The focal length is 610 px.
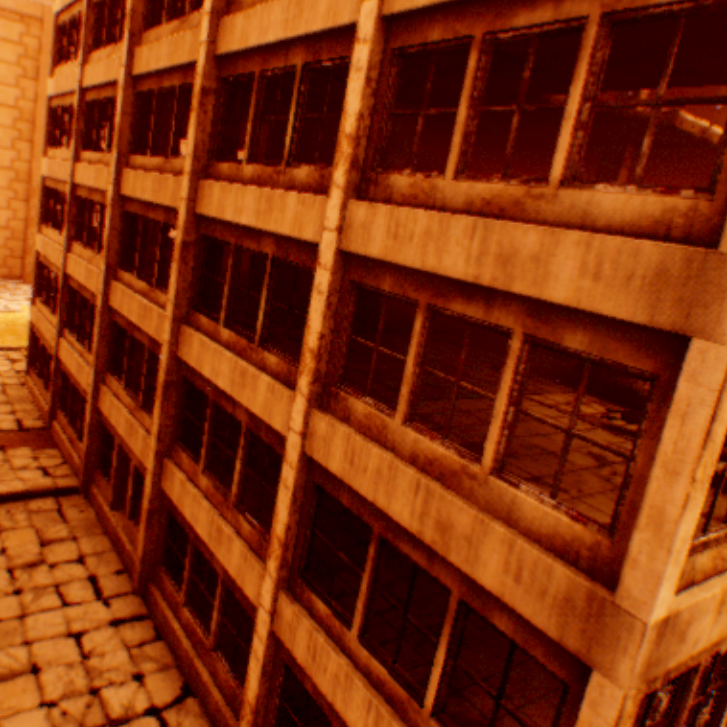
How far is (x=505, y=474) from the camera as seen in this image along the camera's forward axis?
667 centimetres

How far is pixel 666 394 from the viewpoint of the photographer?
5353 mm

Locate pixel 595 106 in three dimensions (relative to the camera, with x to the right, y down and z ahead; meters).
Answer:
(2.12, -2.40, 5.83)

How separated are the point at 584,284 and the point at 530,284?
55 centimetres

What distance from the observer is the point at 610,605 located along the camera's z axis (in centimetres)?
561

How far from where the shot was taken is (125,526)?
15473mm

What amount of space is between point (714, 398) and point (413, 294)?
346 centimetres

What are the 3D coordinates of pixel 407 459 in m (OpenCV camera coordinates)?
(0.49, 1.15, 7.65)

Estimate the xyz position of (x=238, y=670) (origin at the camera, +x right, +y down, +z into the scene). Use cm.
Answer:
(-248, 592, 1203)

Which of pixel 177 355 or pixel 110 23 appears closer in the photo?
pixel 177 355

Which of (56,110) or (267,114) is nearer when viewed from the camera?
(267,114)

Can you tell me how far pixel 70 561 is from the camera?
14.5m

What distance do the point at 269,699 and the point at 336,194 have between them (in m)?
8.03

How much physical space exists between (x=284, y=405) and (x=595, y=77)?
5995mm

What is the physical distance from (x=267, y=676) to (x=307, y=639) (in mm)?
1617

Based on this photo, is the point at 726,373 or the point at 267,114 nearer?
the point at 726,373

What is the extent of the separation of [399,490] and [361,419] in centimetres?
116

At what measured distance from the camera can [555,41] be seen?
8575 mm

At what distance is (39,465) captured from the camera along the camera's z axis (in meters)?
18.5

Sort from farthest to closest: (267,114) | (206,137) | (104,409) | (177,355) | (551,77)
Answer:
(267,114) → (104,409) → (177,355) → (206,137) → (551,77)

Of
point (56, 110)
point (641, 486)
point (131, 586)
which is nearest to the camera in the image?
point (641, 486)

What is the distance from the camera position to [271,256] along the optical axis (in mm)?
10012

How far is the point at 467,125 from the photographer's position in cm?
692
